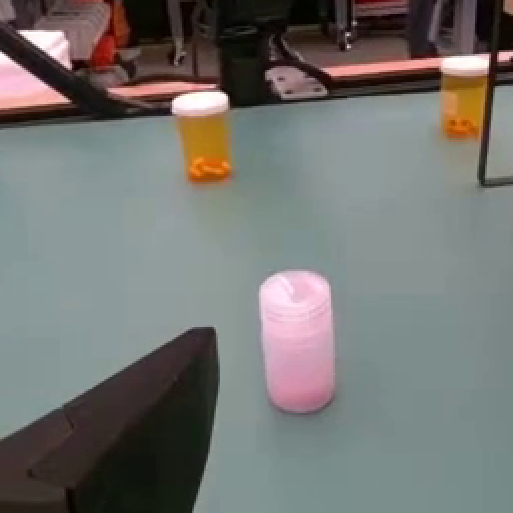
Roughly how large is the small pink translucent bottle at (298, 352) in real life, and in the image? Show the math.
Actual size ≈ 6.6 cm
Edge pixels: (294, 271), (302, 411)
Size in the image = √((302 − 294)² + (411 − 271)²) = 140 px
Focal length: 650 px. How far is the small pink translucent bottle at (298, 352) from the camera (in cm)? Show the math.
Distance from the camera = focal length × actual size / size in the image = 650 × 6.6 / 140 = 30.6 cm
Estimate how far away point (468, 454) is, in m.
0.28
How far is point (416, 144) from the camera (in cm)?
59.0
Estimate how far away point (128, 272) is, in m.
0.42
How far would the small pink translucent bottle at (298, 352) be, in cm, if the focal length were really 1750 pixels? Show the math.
Distance from the camera = focal length × actual size / size in the image = 1750 × 6.6 / 140 = 82.5 cm
